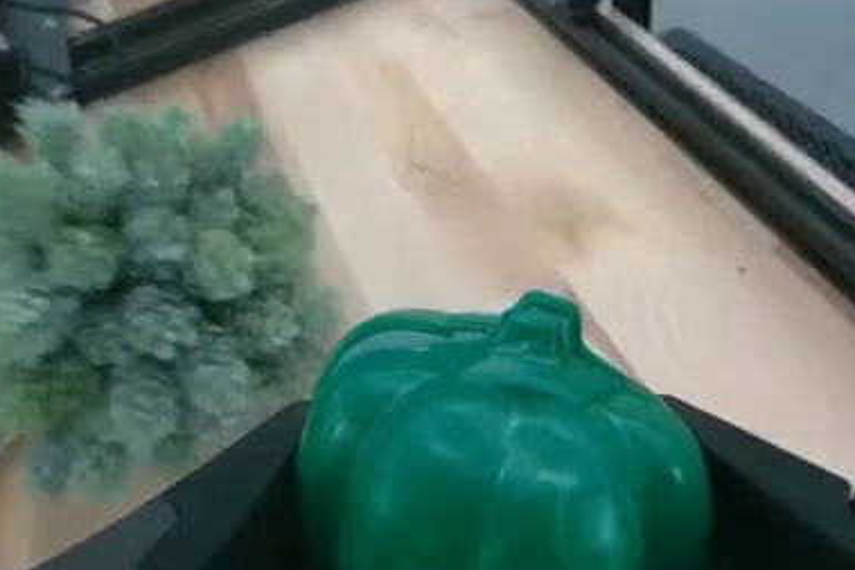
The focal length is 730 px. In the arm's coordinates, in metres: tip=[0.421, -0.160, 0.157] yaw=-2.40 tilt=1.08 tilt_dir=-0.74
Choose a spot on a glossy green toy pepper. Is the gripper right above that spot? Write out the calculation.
Glossy green toy pepper: pixel (504, 481)
Where the gripper would land: (483, 423)
Error right in the image ≈ 0.003 m
Error up in the image ≈ -0.025 m
Image right, in the arm's axes = (cos(yaw), sin(yaw)) = (cos(-2.40), sin(-2.40)) = (-0.737, -0.675)
Image up, in the arm's axes = (-sin(yaw), cos(yaw)) = (0.675, -0.737)
Move = error right × image right + error up × image up = 0.003 × (-0.737, -0.675) + (-0.025) × (0.675, -0.737) = (-0.019, 0.016) m
Goal = tip + move = (0.421, -0.160) + (-0.019, 0.016) = (0.402, -0.144) m
Length of the move = √((-0.019)² + 0.016²) = 0.025 m
Lined up (within 0.02 m)? 0.025 ≥ 0.02, so no
